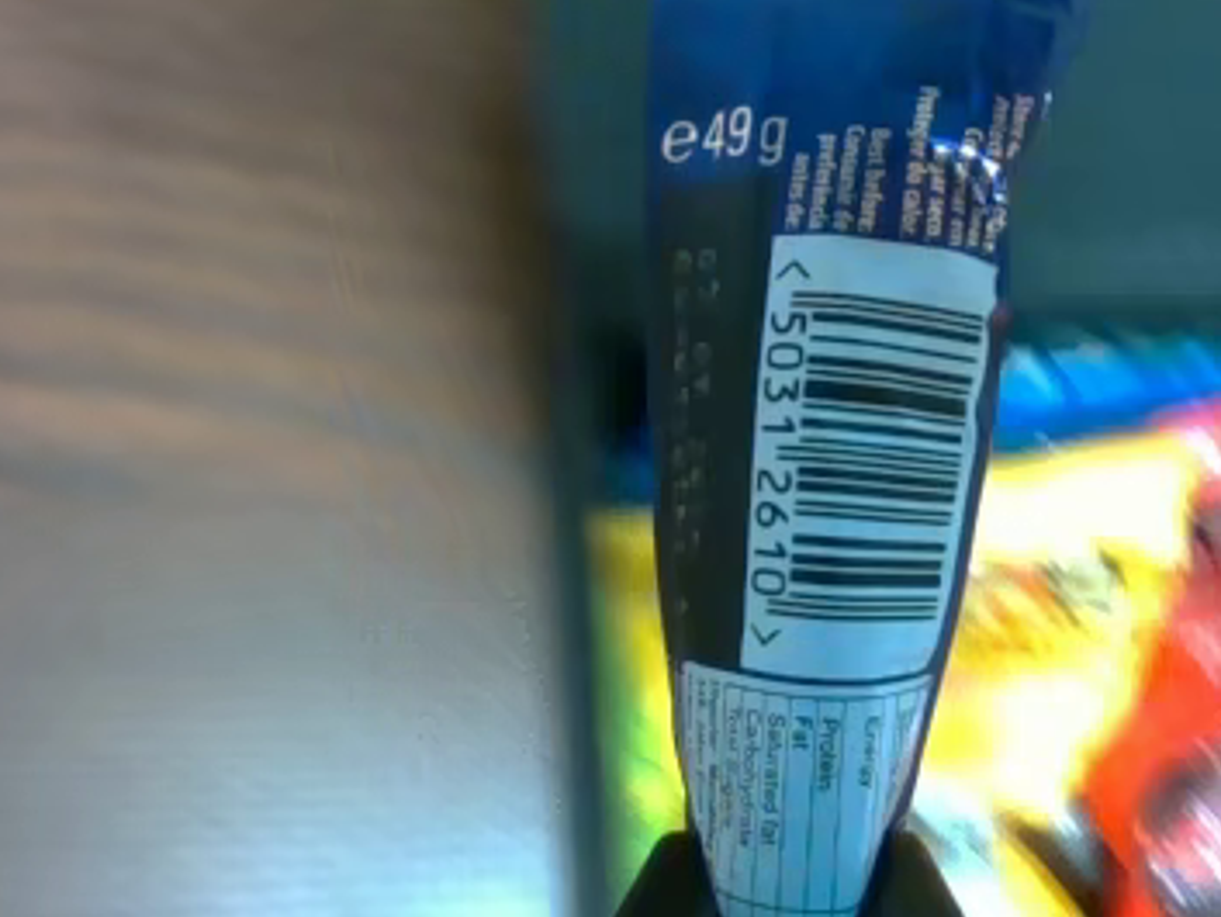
Where would you grab the barcode, its right or left side, to pull it out toward the nearest side edge of the image?
right
A card covers exactly one half of the image, left or right. Which half must it be if the barcode is showing?
left
